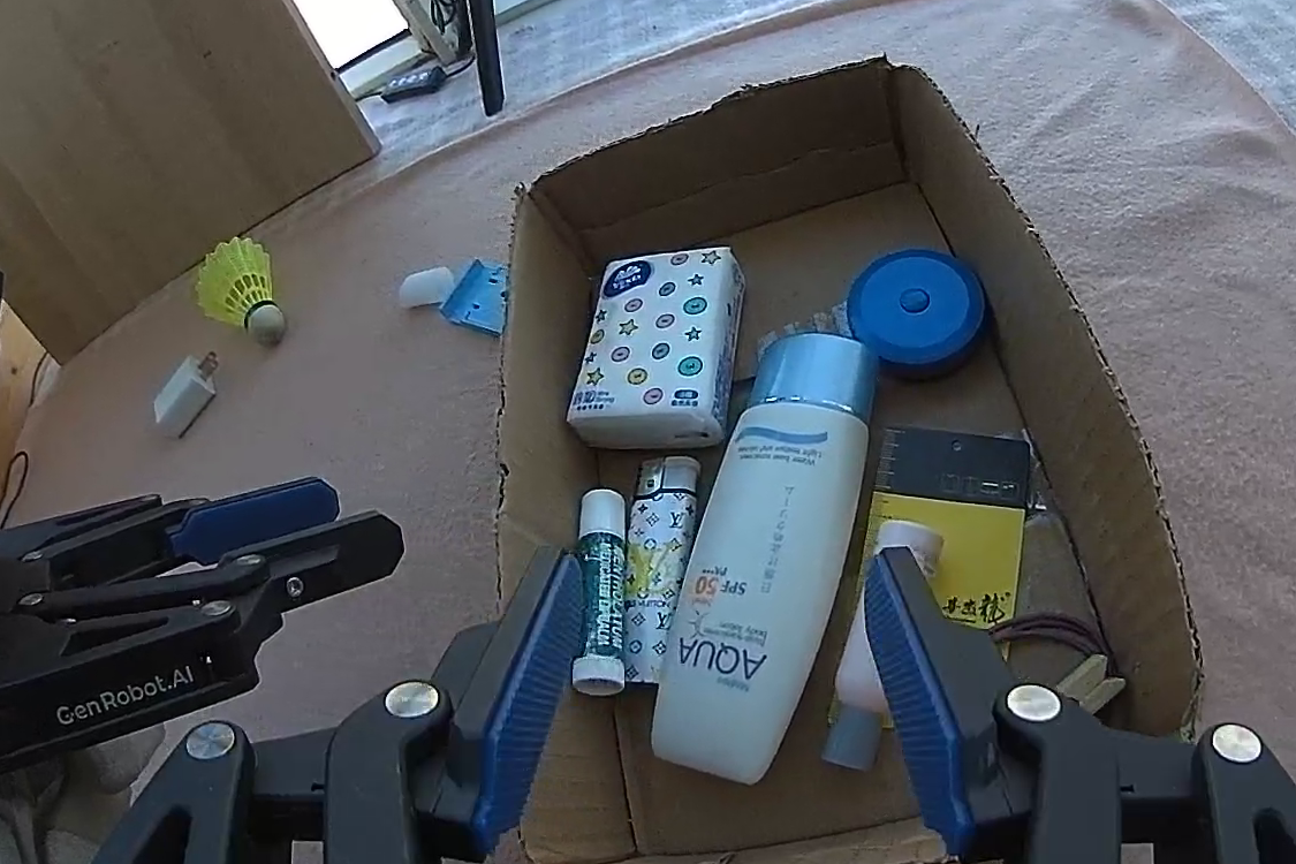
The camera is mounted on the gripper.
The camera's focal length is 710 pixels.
The box @ (668, 312) has a width of fifty-six millimetres.
The actual distance between the white cap @ (604, 509) and the box @ (668, 312) is close to seventy-four millimetres.
